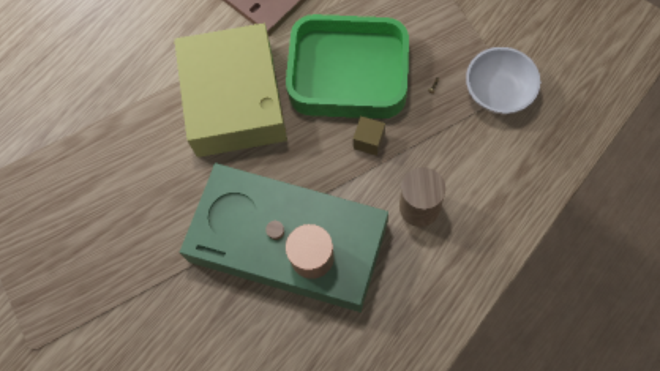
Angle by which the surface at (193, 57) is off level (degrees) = 0
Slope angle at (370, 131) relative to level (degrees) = 0
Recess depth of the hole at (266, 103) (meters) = 0.003
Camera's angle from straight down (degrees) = 21
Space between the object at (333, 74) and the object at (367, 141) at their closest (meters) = 0.012
